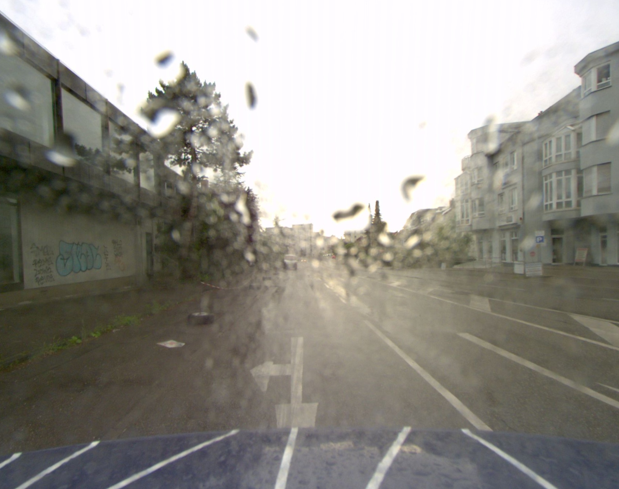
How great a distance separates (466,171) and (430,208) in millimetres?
44561

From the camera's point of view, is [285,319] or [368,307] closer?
[285,319]

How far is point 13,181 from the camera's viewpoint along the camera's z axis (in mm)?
8284

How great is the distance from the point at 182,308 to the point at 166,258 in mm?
9903

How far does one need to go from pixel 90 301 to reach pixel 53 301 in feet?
3.67

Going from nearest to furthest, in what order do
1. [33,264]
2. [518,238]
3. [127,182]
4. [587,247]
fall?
[33,264], [127,182], [587,247], [518,238]

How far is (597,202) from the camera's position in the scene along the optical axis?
19.4m

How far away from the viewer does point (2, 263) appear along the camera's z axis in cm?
1071

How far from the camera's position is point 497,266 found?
92.4 feet

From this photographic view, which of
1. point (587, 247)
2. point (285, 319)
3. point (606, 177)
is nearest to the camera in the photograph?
point (285, 319)

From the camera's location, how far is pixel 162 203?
56.1 feet

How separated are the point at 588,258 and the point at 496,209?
8.61 m

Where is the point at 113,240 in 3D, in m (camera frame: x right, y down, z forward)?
(-8.92, -0.16, 14.78)

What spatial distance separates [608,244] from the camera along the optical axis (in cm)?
2085

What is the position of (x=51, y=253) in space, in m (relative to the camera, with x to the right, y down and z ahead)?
(-8.72, 0.31, 10.85)

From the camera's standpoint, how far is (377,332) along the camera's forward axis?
7.22m

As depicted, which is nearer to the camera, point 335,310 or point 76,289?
point 335,310

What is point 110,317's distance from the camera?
8559 mm

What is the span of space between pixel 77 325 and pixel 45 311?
9.52ft

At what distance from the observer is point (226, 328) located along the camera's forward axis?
7.71 meters

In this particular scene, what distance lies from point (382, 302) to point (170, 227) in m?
15.1

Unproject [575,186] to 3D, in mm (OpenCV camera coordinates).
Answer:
(16231, -3463, 21315)

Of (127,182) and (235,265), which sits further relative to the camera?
(235,265)
